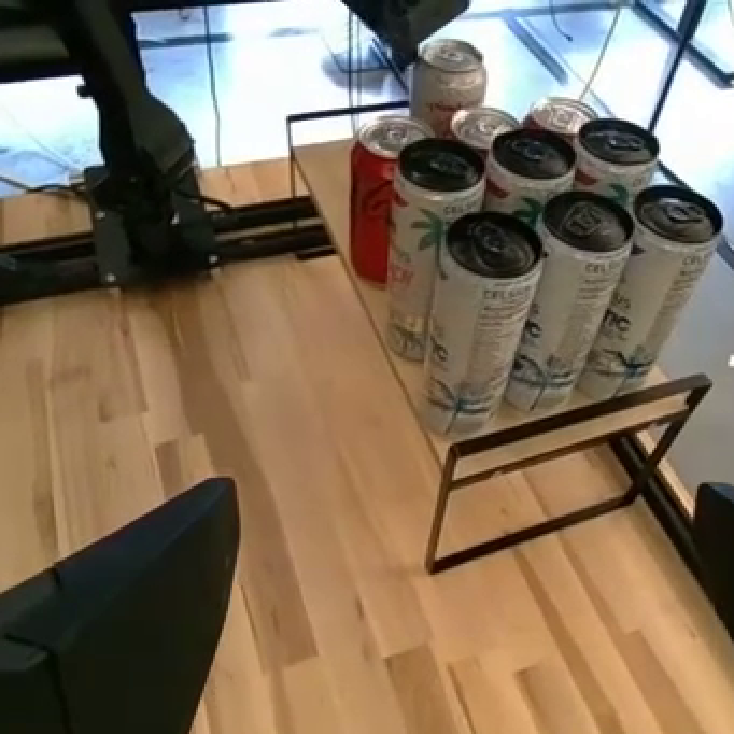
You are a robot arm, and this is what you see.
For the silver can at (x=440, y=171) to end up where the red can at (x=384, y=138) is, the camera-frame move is 0.038 m to the left, 0.046 m up and 0.073 m forward.
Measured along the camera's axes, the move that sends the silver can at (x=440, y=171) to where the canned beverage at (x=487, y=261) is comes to 0.024 m to the right, 0.065 m down and 0.050 m back.
